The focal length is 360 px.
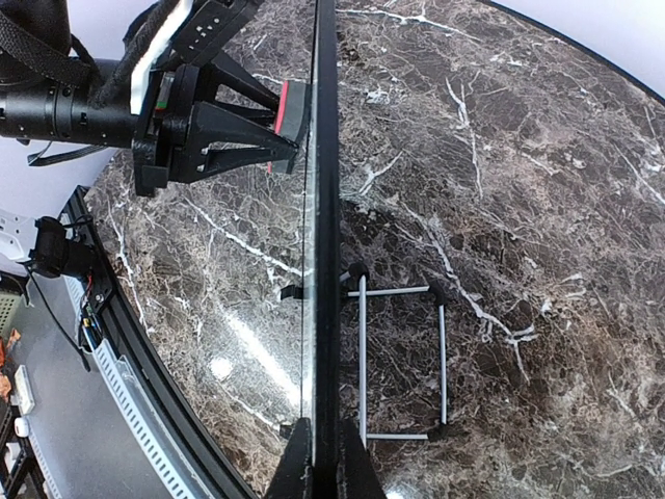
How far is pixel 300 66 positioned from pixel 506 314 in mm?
439

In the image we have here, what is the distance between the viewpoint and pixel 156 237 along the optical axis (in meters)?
0.50

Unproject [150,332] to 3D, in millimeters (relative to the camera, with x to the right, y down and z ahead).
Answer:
(-248, 117, 461)

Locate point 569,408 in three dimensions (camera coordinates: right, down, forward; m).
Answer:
(0.239, 0.153, 0.265)

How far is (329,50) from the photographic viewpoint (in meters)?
0.10

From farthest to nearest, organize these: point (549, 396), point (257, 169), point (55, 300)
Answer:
point (55, 300)
point (257, 169)
point (549, 396)

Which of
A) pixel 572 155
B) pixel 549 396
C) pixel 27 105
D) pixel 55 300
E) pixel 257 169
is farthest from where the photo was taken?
pixel 55 300

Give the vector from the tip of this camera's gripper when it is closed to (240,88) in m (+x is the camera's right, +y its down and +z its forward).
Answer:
(-0.054, -0.157, 0.119)

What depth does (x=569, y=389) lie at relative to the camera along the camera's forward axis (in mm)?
270

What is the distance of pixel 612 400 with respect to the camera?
0.815 ft

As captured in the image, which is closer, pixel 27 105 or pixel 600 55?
pixel 27 105

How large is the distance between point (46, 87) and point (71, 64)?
0.078ft

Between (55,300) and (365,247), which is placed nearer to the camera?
(365,247)

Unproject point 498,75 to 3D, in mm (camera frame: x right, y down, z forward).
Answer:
(221, -221, 375)

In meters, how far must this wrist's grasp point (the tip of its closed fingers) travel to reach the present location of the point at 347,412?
0.28

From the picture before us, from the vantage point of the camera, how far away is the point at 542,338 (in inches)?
11.56

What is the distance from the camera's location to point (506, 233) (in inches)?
13.08

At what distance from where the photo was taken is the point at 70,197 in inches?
25.31

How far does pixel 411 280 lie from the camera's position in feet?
1.17

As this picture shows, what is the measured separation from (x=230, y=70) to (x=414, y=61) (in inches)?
12.50

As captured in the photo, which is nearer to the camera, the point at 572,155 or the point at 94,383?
the point at 572,155

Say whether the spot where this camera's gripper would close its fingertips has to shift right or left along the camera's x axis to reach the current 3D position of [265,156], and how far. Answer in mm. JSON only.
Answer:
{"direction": "left", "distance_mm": 39}

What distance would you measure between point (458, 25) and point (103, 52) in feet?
2.00

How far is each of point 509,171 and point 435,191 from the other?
87mm

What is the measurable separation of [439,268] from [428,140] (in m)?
0.15

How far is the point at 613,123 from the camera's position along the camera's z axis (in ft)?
1.01

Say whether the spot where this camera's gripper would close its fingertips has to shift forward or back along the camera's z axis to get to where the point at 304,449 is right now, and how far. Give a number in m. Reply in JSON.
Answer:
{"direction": "back", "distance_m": 0.020}
